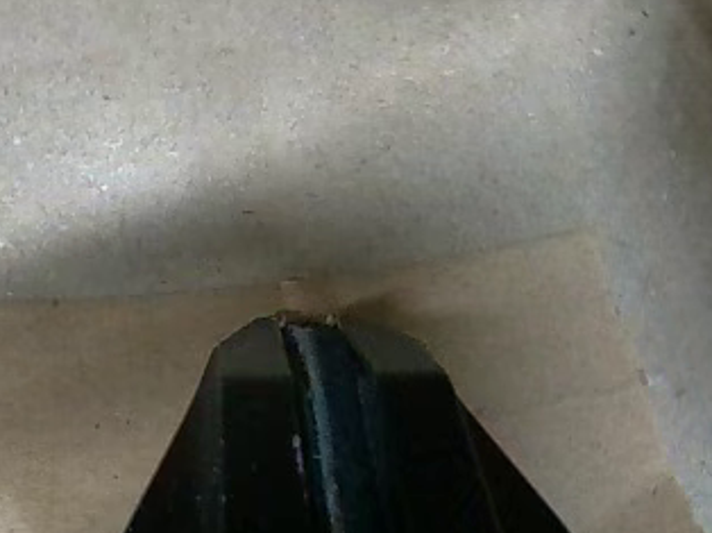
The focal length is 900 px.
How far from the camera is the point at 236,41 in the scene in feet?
0.39

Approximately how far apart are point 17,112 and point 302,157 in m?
0.04

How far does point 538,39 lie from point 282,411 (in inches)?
3.06

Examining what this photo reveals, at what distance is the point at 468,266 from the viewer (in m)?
0.11

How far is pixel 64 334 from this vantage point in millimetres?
100

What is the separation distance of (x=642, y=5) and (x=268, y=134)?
60 millimetres

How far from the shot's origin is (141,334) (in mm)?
102

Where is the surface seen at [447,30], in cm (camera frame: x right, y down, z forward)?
(1.2, -3.3, 12.7)

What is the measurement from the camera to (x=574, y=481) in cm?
10.3

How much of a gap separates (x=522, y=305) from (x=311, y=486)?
52mm

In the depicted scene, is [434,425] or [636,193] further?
[636,193]

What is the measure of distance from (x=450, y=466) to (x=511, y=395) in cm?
3.7

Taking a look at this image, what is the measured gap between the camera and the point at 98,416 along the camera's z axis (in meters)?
0.10

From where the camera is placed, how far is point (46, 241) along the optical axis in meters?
0.10

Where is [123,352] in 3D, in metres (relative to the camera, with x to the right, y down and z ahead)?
(-0.027, 0.010, 0.100)

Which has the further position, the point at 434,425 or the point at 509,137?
the point at 509,137

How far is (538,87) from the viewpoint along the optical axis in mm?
126

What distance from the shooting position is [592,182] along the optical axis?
122 mm

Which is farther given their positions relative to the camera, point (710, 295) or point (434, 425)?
point (710, 295)

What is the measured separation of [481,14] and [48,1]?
0.197ft

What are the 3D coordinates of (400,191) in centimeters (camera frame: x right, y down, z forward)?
(0.5, -0.9, 11.5)
